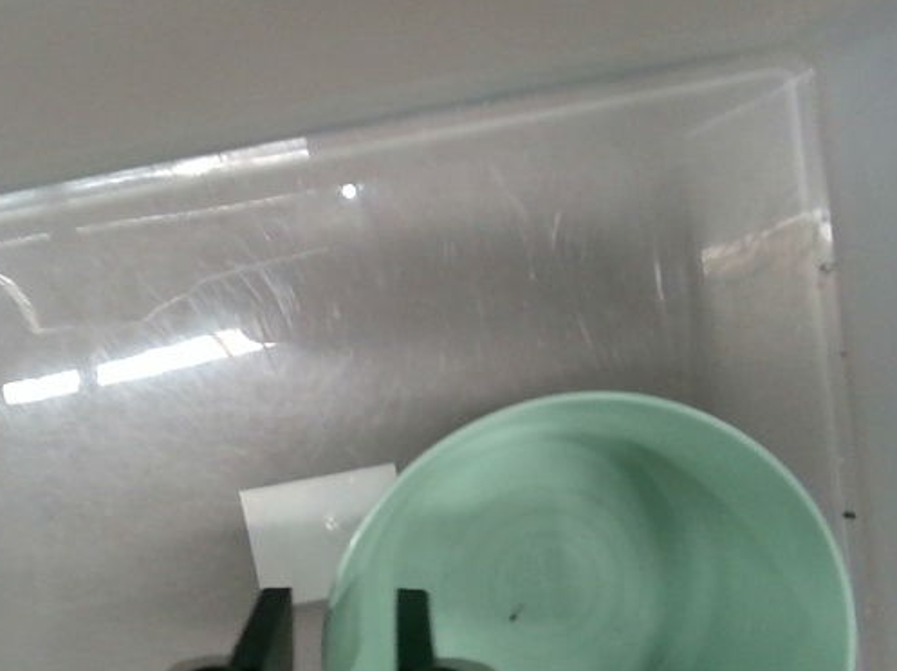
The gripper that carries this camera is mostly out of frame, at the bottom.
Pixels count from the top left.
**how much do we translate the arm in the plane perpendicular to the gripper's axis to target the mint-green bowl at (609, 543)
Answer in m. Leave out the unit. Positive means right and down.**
[0.075, -0.015]

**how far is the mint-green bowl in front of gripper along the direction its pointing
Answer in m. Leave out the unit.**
0.039

